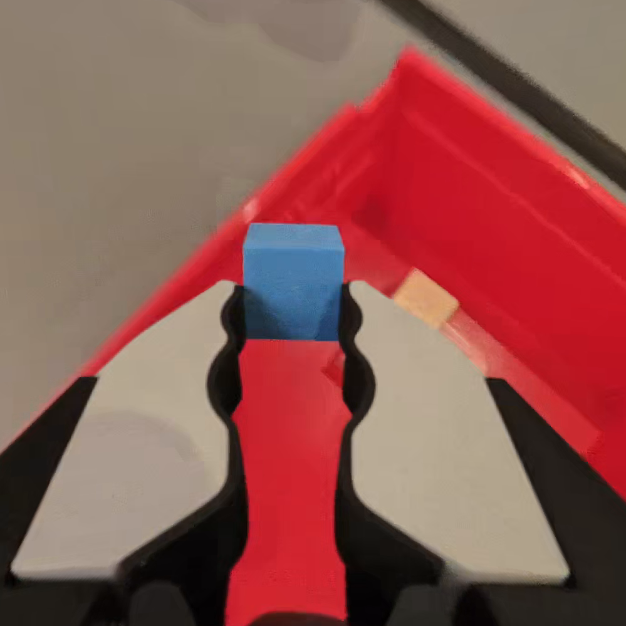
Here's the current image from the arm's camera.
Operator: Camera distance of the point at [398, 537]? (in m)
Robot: 0.066 m
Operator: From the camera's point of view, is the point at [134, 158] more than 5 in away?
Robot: Yes
